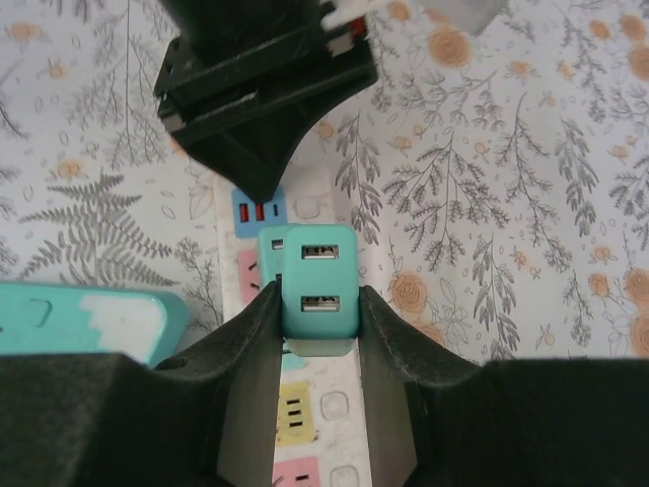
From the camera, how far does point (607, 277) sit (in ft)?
1.058

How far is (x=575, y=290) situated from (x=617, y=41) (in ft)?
0.848

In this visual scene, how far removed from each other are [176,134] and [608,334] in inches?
13.40

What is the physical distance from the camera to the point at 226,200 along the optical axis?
258 millimetres

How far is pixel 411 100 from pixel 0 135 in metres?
0.307

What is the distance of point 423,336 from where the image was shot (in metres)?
0.094

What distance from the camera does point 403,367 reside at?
0.072 meters

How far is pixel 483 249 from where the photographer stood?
1.021ft

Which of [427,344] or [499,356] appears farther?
[499,356]

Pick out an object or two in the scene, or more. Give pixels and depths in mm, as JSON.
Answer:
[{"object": "green plug", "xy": [320, 289], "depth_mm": 128}]

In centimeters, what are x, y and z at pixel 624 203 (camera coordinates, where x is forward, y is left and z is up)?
(34.2, -25.8, 3.3)

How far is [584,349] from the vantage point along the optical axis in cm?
30.5

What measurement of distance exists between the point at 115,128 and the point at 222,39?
0.557 ft

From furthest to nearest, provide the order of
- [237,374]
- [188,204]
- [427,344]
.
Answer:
[188,204] → [427,344] → [237,374]

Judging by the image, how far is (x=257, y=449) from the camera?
7.6 cm

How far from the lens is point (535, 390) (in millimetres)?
33

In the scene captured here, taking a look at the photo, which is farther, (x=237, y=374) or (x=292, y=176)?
(x=292, y=176)

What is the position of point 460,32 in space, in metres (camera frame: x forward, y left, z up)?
(0.359, -0.122, 0.189)
